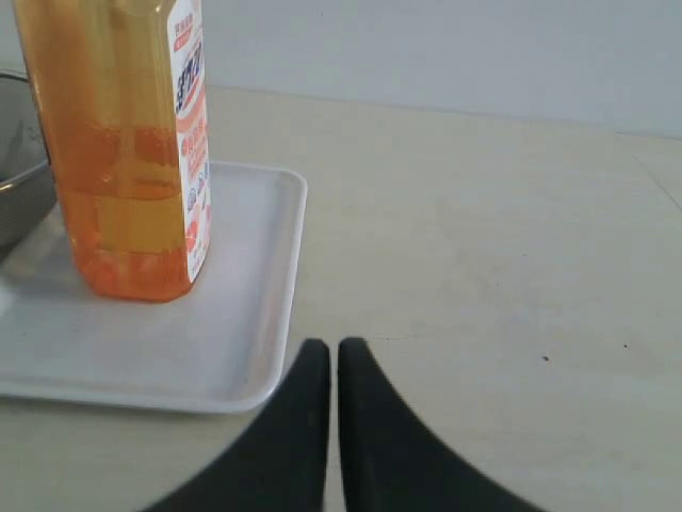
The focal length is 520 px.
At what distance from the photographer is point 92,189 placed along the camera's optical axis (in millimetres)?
300

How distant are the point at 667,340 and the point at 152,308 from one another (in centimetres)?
36.0

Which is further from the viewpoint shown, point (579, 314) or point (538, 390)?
point (579, 314)

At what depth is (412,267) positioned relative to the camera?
418mm

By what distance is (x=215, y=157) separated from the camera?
1.729 feet

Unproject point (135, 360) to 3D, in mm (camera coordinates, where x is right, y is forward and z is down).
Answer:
(-123, 320, 76)

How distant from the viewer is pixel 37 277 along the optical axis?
1.201ft

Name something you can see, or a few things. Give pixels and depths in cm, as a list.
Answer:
- white tray [213,340]: 33.6 cm
- orange soap bottle [123,160]: 28.9 cm

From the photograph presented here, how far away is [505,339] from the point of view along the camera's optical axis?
1.195 ft

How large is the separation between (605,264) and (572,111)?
294 millimetres

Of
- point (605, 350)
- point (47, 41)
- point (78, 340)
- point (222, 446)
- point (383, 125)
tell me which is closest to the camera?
point (47, 41)

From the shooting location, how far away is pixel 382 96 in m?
0.667

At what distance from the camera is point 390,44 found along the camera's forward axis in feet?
2.051

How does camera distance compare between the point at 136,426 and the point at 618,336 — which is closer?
the point at 136,426

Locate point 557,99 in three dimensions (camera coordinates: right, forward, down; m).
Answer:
(0.272, 0.658, -0.167)

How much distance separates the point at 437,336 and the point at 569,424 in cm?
9.3

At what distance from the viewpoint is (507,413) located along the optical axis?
316 mm

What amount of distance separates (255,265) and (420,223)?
0.156 metres
